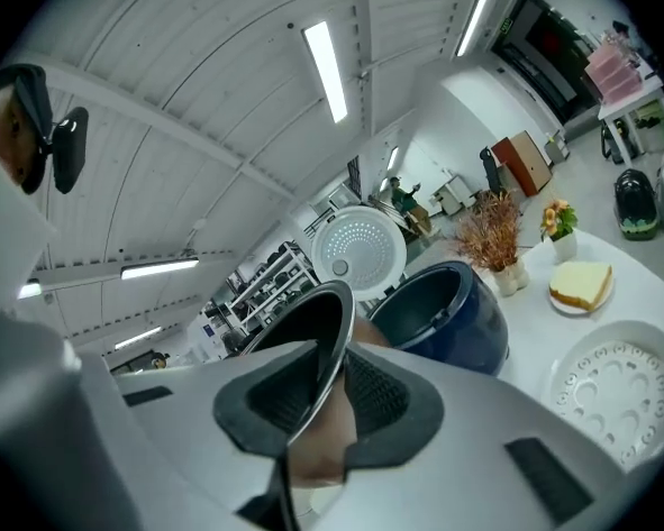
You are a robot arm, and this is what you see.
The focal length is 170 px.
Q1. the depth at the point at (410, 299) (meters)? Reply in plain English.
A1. In camera coordinates, the point at (410, 299) has a depth of 0.397 m.

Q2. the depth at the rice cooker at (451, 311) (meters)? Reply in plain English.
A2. In camera coordinates, the rice cooker at (451, 311) has a depth of 0.196 m.

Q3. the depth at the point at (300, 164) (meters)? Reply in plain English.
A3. In camera coordinates, the point at (300, 164) has a depth of 2.620 m.

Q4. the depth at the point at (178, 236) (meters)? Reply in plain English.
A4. In camera coordinates, the point at (178, 236) has a depth of 1.959 m.

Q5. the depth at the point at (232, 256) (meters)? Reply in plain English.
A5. In camera coordinates, the point at (232, 256) has a depth of 3.504 m.

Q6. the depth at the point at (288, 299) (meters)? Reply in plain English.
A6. In camera coordinates, the point at (288, 299) has a depth of 3.174 m.

